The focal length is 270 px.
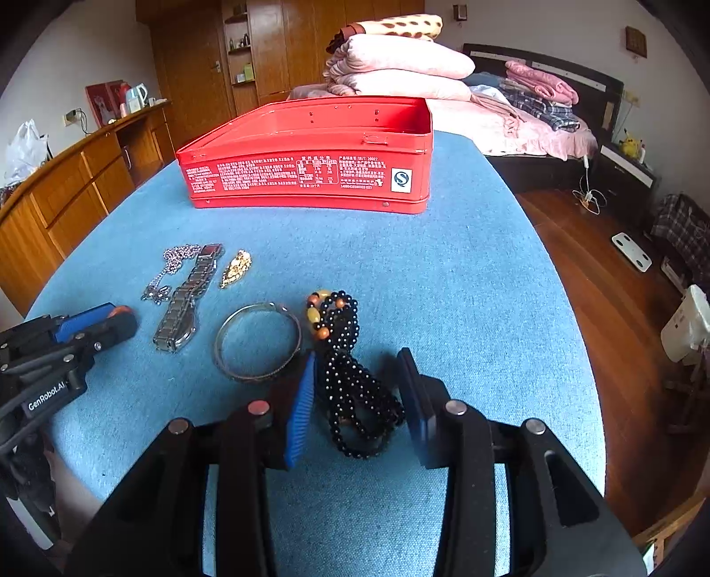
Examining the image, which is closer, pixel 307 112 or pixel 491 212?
pixel 491 212

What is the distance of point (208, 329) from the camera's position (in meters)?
0.142

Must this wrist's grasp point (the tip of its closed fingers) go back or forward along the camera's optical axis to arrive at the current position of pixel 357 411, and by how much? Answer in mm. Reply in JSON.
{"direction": "back", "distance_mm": 23}

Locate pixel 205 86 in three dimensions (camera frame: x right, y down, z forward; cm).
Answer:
(-198.2, -269.1, 240.4)

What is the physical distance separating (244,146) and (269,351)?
167 mm

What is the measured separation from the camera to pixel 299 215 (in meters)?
0.217

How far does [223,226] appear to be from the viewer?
21.6cm

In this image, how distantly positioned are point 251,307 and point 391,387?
9.0 centimetres

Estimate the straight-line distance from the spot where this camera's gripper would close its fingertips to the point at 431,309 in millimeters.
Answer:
51

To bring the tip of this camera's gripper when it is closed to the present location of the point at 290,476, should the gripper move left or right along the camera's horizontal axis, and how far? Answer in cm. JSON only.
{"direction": "left", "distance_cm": 2.8}

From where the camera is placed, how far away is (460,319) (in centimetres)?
14.0

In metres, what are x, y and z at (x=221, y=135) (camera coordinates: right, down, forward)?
(-0.164, -0.189, 0.262)

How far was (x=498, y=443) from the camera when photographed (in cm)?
6.1

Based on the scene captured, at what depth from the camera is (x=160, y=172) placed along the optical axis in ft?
1.230

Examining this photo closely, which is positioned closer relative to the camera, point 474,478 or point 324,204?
point 474,478

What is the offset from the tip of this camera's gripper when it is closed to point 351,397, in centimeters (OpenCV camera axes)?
(-0.3, 0.7, -2.4)

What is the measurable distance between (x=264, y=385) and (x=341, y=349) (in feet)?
0.137

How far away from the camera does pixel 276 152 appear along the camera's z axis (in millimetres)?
190

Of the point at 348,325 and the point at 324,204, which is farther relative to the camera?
the point at 324,204

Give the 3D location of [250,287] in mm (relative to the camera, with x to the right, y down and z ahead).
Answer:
(-67, -2, 163)

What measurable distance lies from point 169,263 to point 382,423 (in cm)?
19.7

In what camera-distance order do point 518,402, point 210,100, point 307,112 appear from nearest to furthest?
point 518,402
point 307,112
point 210,100

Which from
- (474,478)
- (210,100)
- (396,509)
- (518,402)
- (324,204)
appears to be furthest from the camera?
(210,100)

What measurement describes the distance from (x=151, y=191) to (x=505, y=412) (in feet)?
1.594

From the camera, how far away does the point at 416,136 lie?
164 millimetres

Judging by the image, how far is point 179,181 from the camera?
1.048ft
